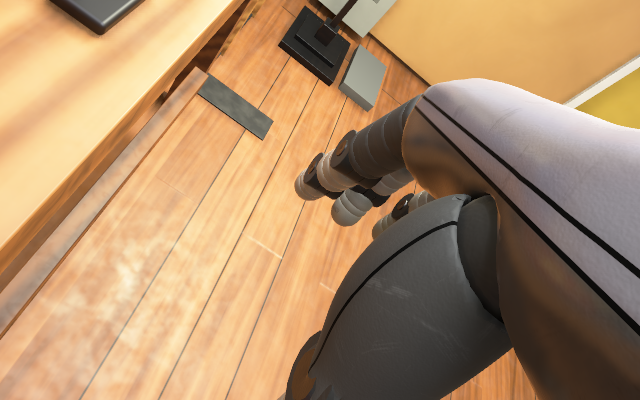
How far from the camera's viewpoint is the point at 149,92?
1.087 feet

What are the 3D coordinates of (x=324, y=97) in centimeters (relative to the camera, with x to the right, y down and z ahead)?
(1.6, -37.3, 172.0)

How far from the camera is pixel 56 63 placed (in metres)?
0.294

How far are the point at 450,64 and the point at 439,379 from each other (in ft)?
7.218

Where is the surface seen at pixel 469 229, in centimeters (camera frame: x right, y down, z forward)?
(2.4, 0.5, 7.6)

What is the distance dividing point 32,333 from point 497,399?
4.335 ft

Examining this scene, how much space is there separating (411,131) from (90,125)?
0.785ft

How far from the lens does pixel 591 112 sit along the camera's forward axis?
220.1 centimetres

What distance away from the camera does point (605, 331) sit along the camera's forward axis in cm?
5.0

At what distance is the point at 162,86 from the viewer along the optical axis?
37.1 cm

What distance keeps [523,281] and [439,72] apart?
7.324ft

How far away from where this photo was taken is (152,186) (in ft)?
3.770

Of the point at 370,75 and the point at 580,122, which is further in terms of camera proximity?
the point at 370,75

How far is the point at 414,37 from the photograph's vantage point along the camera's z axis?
6.780 ft

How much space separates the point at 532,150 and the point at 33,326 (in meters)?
1.007

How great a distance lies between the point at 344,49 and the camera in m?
1.896

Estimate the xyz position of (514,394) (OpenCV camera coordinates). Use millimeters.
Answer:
(642, 642, 1560)

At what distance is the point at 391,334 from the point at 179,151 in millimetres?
1233

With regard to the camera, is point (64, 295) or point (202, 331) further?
point (202, 331)

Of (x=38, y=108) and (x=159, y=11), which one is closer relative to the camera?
(x=38, y=108)

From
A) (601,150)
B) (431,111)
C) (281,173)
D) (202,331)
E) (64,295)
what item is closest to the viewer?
(601,150)

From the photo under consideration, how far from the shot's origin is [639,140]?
6.3 centimetres

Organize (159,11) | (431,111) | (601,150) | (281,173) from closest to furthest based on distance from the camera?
(601,150) → (431,111) → (159,11) → (281,173)
